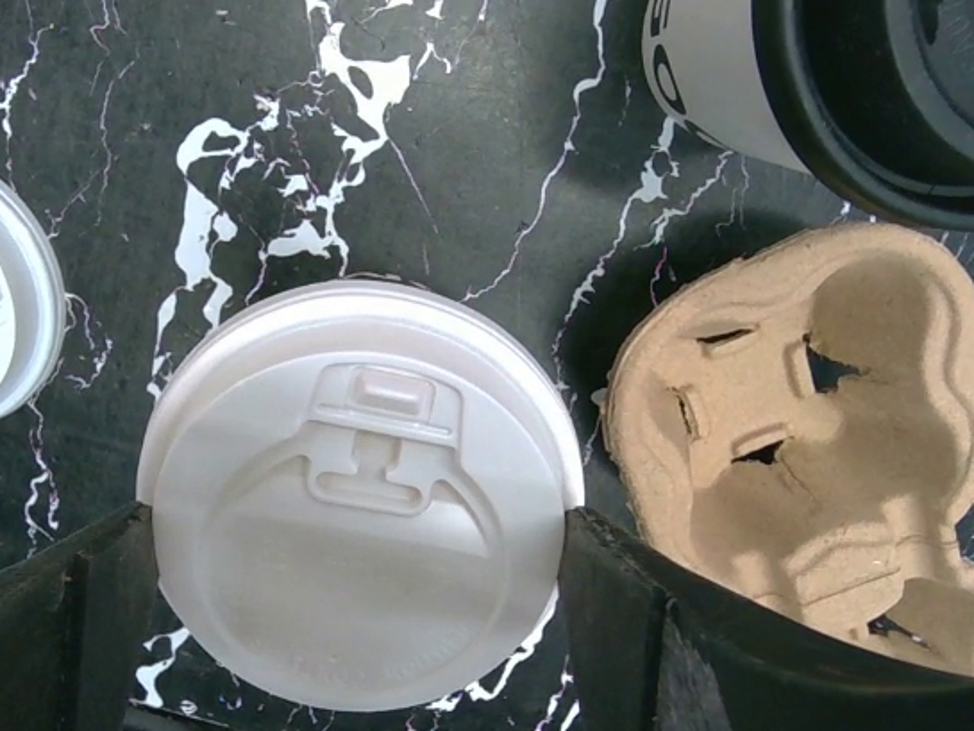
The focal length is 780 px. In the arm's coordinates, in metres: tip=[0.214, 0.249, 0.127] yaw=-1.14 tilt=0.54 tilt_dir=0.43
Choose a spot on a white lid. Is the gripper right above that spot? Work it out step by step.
White lid: pixel (360, 472)
Going straight down, the gripper lands at: (355, 523)
Gap right in the picture ≈ 0.001 m
Gap up in the picture ≈ 0.012 m
Picture right, in the arm's axes = (cos(yaw), sin(yaw)) = (cos(-1.14), sin(-1.14)) = (0.418, -0.909)
Picture up, in the arm's axes = (-sin(yaw), cos(yaw)) = (0.909, 0.418)
Move = gap right · picture right + gap up · picture up = 0.001 · (0.418, -0.909) + 0.012 · (0.909, 0.418) = (0.011, 0.004) m
Target = tip + move = (0.214, 0.249) + (0.011, 0.004) = (0.225, 0.253) m
Distance to move = √(0.011² + 0.004²) = 0.012 m
Lined up (within 0.02 m)? 0.012 < 0.02, so yes
